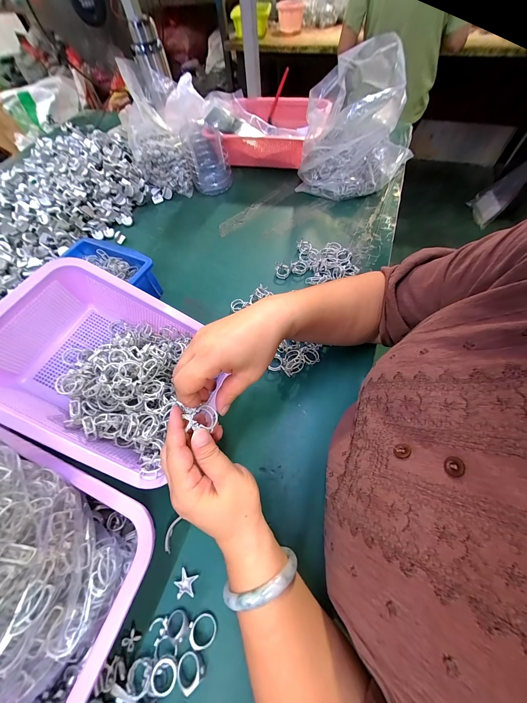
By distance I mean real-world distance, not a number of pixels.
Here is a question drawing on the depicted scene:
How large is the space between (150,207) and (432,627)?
0.791 m

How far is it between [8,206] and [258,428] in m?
0.707

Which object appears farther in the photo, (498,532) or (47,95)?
(47,95)

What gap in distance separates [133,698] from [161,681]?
0.082 feet

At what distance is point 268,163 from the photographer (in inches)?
24.54

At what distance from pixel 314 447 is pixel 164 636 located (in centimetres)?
23.7

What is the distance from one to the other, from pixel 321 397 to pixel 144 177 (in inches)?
26.96

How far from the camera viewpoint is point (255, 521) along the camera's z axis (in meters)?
0.205

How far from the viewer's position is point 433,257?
0.920ft

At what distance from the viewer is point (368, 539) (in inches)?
6.85

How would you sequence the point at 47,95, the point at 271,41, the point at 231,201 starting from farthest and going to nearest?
the point at 47,95, the point at 271,41, the point at 231,201

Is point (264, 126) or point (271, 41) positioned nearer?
point (264, 126)

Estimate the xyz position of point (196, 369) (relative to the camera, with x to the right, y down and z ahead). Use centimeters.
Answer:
(-5.5, 1.5, 19.9)

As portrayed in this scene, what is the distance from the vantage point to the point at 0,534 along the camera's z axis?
0.167m

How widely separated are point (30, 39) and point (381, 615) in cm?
293.3

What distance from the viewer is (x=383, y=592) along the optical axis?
6.01 inches

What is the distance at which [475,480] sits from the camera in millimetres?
151

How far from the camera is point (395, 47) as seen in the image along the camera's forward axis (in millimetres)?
424

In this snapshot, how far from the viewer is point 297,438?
323 mm

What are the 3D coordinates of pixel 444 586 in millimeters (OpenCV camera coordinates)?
(98, 127, 131)

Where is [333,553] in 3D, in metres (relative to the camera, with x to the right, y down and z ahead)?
(0.059, 0.170, 0.205)

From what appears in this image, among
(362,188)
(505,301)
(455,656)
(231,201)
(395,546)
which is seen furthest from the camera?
(231,201)

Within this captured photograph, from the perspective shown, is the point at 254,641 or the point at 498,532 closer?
the point at 498,532
